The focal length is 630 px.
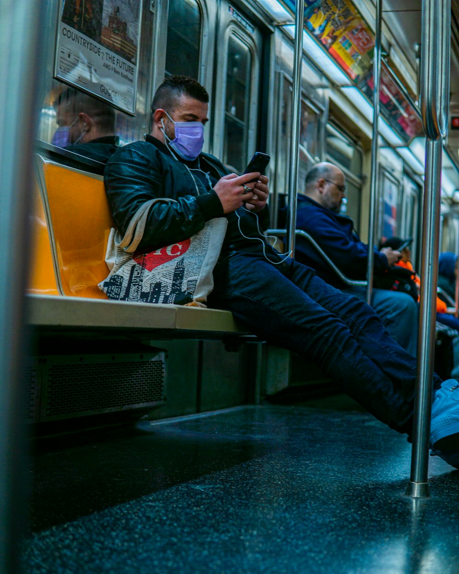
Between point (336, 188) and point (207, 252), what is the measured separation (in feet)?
7.83

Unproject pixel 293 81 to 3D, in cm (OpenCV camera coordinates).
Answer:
(28, -88, 273)

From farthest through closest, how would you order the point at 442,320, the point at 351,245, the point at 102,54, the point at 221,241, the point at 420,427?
the point at 442,320
the point at 351,245
the point at 102,54
the point at 221,241
the point at 420,427

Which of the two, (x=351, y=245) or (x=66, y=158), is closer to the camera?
(x=66, y=158)

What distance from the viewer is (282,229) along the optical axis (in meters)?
3.84

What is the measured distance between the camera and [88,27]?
2580mm

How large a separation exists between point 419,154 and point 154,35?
19.6 feet

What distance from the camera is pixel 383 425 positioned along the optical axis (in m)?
3.17

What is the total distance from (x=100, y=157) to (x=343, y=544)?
189 centimetres

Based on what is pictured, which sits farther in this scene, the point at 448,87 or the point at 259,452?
the point at 259,452

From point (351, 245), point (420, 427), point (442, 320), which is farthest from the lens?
point (442, 320)

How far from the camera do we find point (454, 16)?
4.05 m

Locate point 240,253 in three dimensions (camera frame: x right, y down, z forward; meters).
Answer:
(0.04, -0.12, 2.33)

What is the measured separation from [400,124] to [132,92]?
448 cm

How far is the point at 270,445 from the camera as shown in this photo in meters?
2.43

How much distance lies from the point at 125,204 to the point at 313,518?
1.28m

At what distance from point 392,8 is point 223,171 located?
2826mm

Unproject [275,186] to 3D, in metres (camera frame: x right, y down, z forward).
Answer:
(0.32, -0.70, 4.40)

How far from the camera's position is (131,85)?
289cm

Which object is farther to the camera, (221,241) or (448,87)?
(221,241)

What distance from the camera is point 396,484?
1.83 m

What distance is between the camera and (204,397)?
349cm

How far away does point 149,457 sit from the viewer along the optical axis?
210 centimetres
